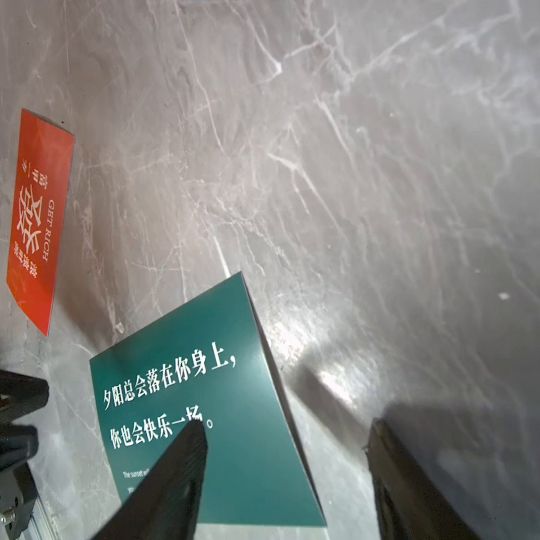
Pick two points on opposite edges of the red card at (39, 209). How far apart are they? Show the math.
Physical size ≈ 14.4 cm
Opposite edges: (28, 317), (48, 123)
Apparent size = √((48 - 28)² + (317 - 123)²) = 195 px
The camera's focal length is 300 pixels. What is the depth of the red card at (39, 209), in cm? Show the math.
Depth = focal length · physical size / apparent size = 300 · 14.4 / 195 = 22.2 cm
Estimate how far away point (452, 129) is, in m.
0.083
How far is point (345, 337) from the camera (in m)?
0.103
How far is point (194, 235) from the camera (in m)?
0.140
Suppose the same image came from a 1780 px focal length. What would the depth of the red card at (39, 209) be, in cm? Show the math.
Depth = focal length · physical size / apparent size = 1780 · 14.4 / 195 = 131.4 cm
